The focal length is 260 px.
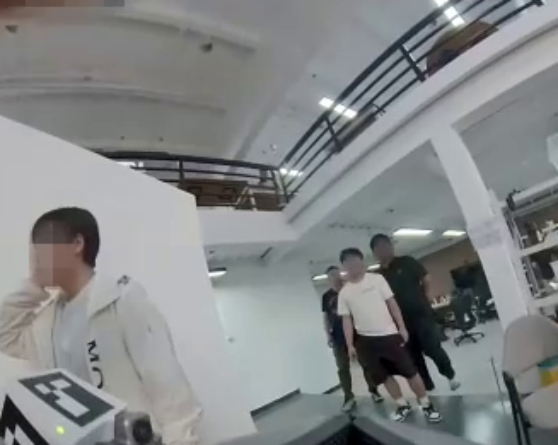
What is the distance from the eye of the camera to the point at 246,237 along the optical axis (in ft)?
11.335

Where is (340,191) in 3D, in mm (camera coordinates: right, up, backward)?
(672, 362, -2922)

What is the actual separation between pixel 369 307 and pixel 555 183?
1782 millimetres

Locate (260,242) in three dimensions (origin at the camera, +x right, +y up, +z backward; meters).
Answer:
(-0.252, -0.266, -3.549)

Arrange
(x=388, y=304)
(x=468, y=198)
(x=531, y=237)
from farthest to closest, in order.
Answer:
(x=388, y=304)
(x=468, y=198)
(x=531, y=237)

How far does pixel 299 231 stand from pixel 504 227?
8.357ft

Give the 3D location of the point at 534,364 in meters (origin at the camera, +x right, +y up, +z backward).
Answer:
(1.229, -0.634, -0.717)

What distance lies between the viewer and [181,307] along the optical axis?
119.9cm

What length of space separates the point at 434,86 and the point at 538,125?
1633mm

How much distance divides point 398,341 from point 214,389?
1.586m

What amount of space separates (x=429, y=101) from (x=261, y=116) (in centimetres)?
351.8

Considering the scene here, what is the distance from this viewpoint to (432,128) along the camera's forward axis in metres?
1.973

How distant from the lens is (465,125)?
1826 mm

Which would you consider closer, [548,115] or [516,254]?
[516,254]

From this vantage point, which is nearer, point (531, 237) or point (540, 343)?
point (540, 343)

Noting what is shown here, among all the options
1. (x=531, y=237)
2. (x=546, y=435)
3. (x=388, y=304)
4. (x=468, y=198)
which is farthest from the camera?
(x=388, y=304)

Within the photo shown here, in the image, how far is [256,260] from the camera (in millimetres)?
4832

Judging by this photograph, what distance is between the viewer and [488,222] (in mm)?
1508

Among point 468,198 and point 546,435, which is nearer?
point 546,435

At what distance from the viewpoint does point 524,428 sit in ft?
1.628

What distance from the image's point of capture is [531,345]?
0.767 metres

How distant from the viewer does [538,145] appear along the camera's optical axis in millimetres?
2389

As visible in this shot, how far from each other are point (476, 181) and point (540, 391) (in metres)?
1.557
